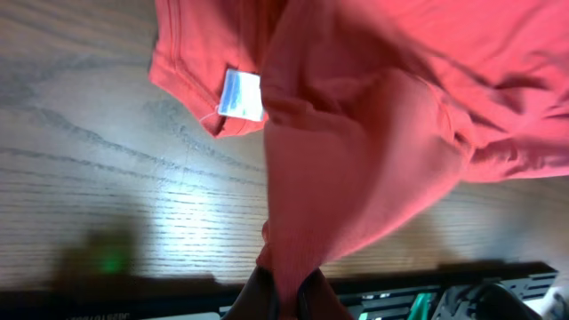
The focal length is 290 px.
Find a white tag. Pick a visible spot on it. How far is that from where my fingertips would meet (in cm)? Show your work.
Where the fingertips would meet: at (283, 262), depth ≈ 9.5 cm
White tag: at (240, 105), depth ≈ 21.1 cm
Forward = object depth - fingertip depth = 21.1 - 9.5 = 11.6 cm
Right of the fingertips ≈ -3.3 cm
Down from the fingertips ≈ -7.4 cm
Distance = √(forward² + right² + down²) = √(11.6² + (-3.3)² + (-7.4)²) = 14.1 cm
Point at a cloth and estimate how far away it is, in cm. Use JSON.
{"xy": [354, 58], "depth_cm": 21.8}
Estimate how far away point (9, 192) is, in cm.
19.3
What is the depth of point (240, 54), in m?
0.200
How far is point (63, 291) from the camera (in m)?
0.230
